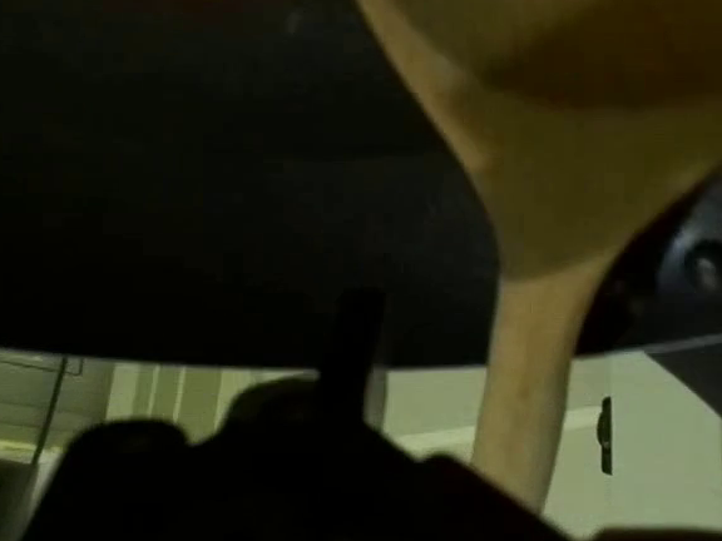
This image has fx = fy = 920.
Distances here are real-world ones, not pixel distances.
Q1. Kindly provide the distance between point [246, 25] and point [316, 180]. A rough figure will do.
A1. About 0.06 m.

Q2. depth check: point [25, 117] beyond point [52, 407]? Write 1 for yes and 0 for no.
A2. 0

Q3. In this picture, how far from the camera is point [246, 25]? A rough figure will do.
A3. The depth is 0.17 m.

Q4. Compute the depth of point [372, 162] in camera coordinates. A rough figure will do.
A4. 0.22 m, roughly.

